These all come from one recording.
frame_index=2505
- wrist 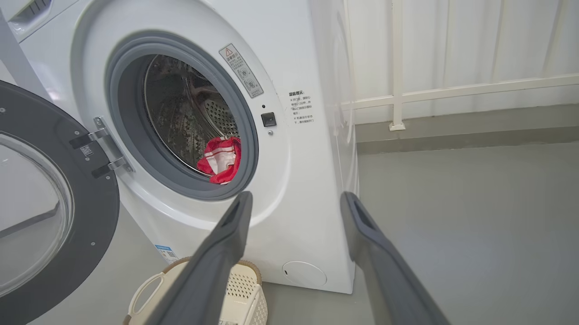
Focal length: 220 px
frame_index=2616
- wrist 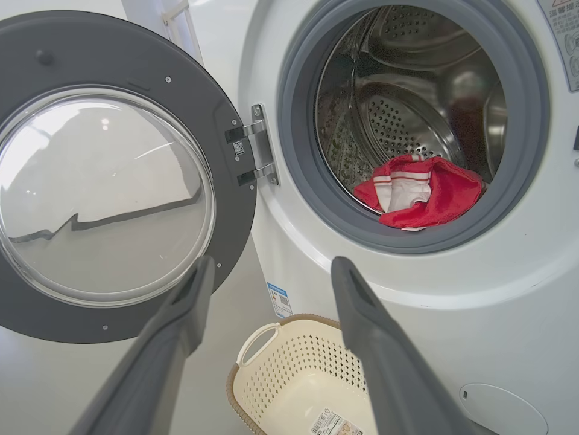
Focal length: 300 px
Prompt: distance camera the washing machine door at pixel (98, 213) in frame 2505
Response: 43.4 cm.

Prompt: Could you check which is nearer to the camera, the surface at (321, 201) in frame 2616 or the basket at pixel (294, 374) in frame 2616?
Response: The closer one is the surface at (321, 201) in frame 2616.

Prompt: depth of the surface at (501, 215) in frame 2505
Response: 59.0 cm from the camera.

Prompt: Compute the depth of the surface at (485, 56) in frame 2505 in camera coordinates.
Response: Its depth is about 80.6 cm.

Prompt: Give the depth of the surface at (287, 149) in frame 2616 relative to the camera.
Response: Depth: 45.6 cm.

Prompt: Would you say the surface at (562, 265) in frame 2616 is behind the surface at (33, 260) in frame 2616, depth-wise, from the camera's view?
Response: no

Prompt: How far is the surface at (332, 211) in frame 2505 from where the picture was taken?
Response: Looks like 37.1 cm.

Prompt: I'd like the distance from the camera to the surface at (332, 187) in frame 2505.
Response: Maybe 34.6 cm.

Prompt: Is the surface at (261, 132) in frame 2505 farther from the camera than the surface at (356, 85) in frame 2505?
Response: no

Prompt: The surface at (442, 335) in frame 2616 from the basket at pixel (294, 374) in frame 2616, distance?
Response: Straight line: 28.9 cm.

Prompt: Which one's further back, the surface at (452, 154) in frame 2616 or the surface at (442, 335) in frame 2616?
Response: The surface at (452, 154) in frame 2616, I'd say.

